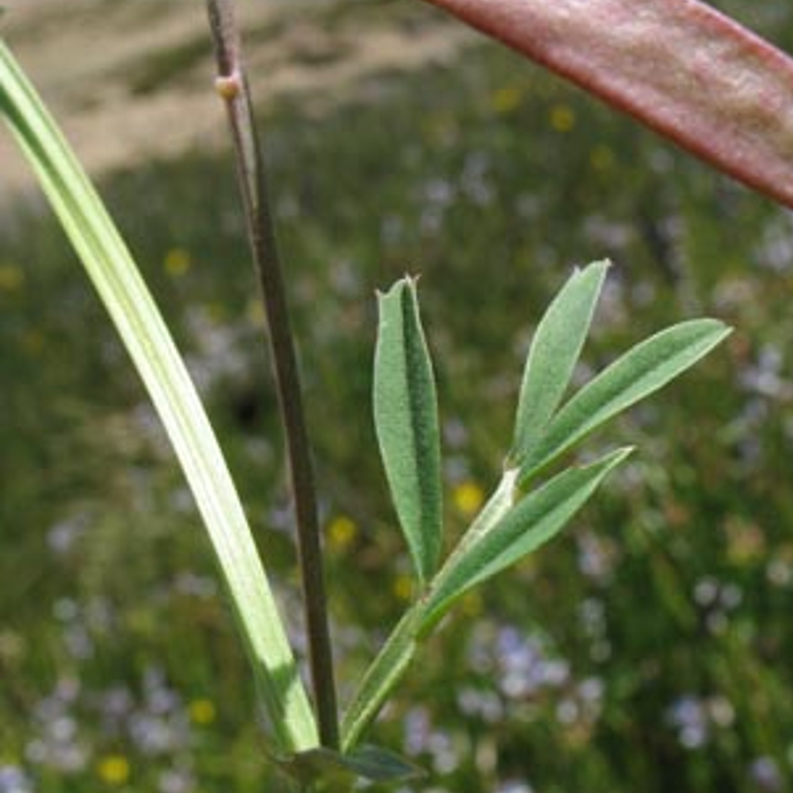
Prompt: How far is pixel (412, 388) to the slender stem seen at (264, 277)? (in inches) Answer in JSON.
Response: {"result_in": 0.9}

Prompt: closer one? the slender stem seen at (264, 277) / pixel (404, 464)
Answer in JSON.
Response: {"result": "slender stem seen at (264, 277)"}

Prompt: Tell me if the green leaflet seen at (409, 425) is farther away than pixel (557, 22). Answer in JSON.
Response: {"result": true}

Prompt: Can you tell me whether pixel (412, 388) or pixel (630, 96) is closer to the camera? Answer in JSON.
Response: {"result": "pixel (630, 96)"}

